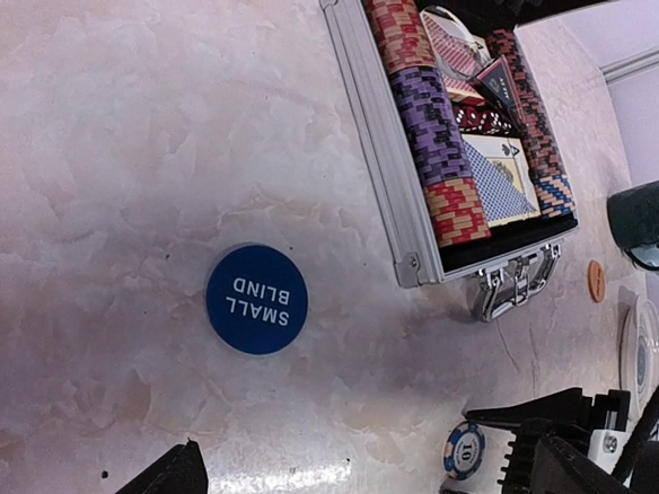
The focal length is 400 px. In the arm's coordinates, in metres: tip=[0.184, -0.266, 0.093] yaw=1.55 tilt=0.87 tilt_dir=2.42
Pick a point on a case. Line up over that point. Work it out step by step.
Case: at (378, 137)
Going straight down, the gripper lands at: (244, 415)
Gap right in the picture ≈ 0.066 m
Gap up in the picture ≈ 0.144 m
Picture right, in the arm's axes = (cos(yaw), sin(yaw)) = (cos(1.55), sin(1.55)) = (0.021, 1.000)
Picture up, in the arm's axes = (-sin(yaw), cos(yaw)) = (-1.000, 0.021)
Move = gap right × picture right + gap up × picture up = 0.066 × (0.021, 1.000) + 0.144 × (-1.000, 0.021) = (-0.143, 0.069) m
Goal = tip + move = (0.184, -0.266) + (-0.143, 0.069) = (0.041, -0.197) m
Length of the move = √((-0.143)² + 0.069²) = 0.159 m
Lined up before moving (within 0.02 m)? 0.159 ≥ 0.02, so no
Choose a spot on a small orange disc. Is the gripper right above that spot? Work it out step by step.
Small orange disc: at (596, 281)
Going straight down, the gripper lands at: (244, 415)
Gap right in the picture ≈ 0.394 m
Gap up in the picture ≈ 0.087 m
Picture right, in the arm's axes = (cos(yaw), sin(yaw)) = (cos(1.55), sin(1.55)) = (0.021, 1.000)
Picture up, in the arm's axes = (-sin(yaw), cos(yaw)) = (-1.000, 0.021)
Move = gap right × picture right + gap up × picture up = 0.394 × (0.021, 1.000) + 0.087 × (-1.000, 0.021) = (-0.079, 0.396) m
Goal = tip + move = (0.184, -0.266) + (-0.079, 0.396) = (0.105, 0.130) m
Length of the move = √((-0.079)² + 0.396²) = 0.404 m
Lined up (within 0.02 m)? 0.404 ≥ 0.02, so no
